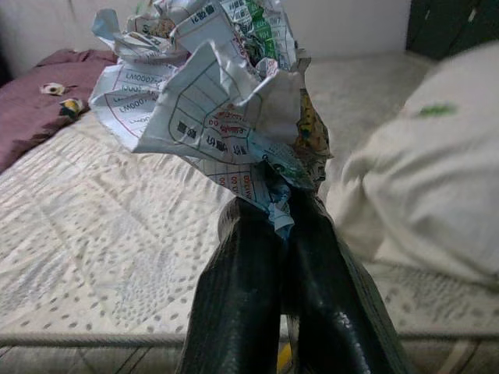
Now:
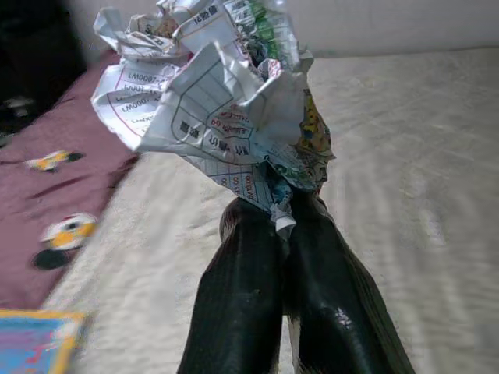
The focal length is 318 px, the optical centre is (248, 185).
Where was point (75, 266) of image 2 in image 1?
out of view
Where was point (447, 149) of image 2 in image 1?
[321, 108]
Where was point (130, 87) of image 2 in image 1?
moved
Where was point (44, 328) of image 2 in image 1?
out of view
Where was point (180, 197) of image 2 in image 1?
[84, 153]
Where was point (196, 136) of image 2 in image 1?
moved
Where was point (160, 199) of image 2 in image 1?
[64, 157]
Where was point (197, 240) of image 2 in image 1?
[92, 175]
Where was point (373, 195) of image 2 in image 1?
hidden
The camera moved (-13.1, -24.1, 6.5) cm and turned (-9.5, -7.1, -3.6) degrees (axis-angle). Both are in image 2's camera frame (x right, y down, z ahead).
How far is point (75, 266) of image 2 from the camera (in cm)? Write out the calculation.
In image 1: out of view, so can't triangulate
Depth by eye ≈ 56.5 cm
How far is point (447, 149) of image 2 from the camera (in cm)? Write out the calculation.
In image 1: (321, 108)
Lens distortion: small
Without the rotation = (321, 108) rotated by (9.5, 7.1, 3.6) degrees = (377, 52)
Parallax in y = 52 − 149 = -97 px
Pixels from centre = 52 − 185 = -133 px
Depth = (focal length × move down − pixels from centre × move ahead) / parallax = (318 × (-24.1) − (-133) × 6.5) / (-97) = (-7663.8 − (-864.5)) / (-97) = -6799.3 / (-97) = 70.1 cm
